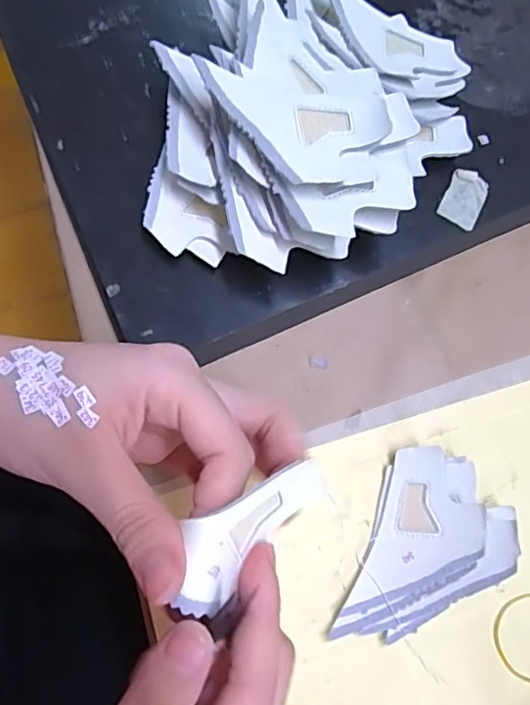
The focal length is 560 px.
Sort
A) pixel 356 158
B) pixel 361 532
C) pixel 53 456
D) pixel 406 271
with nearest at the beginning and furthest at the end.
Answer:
pixel 53 456
pixel 356 158
pixel 361 532
pixel 406 271

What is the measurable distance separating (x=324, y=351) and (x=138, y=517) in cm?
15.2

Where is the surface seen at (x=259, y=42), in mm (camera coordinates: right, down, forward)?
(-2, -144, 260)

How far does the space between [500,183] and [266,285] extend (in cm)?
13.6

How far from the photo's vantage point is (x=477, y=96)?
309 mm

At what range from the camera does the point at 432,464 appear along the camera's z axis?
27.2 cm

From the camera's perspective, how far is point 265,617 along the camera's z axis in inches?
7.25

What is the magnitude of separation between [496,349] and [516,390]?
0.94 inches

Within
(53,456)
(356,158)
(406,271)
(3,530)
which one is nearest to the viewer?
(53,456)

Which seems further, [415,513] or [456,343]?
[456,343]

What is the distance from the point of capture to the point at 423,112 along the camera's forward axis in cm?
29.0

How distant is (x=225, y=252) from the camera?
0.921 ft

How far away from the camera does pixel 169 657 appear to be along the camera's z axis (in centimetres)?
16.7

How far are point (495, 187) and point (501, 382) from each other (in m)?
0.103

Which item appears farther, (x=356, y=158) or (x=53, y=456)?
(x=356, y=158)

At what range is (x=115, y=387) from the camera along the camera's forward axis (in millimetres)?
192

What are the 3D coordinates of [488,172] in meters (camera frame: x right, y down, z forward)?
(0.118, -0.095, 0.296)

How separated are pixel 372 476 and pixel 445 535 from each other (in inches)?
1.71

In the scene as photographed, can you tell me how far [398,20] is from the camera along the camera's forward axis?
31.0 cm

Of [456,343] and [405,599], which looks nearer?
[405,599]

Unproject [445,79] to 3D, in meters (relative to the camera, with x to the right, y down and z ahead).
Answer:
(0.098, -0.148, 0.305)

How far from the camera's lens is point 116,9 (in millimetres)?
321

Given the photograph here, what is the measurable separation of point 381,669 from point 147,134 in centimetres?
29.2
